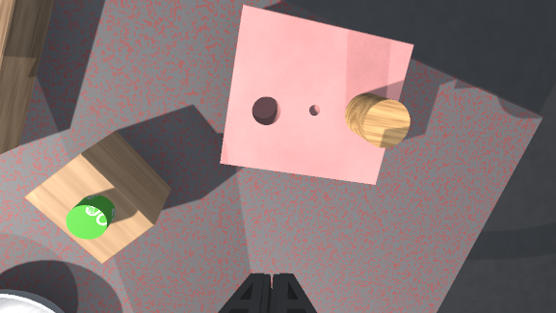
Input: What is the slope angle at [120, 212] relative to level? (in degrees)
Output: 1
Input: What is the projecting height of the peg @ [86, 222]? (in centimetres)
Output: 1.6
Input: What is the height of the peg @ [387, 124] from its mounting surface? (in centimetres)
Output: 3.3
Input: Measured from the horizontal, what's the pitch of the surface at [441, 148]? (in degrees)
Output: 0
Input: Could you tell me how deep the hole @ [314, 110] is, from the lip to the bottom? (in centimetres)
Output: 0.4
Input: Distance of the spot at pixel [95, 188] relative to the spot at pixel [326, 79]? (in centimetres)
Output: 15.4
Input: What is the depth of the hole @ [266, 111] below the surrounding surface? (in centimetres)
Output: 2.4
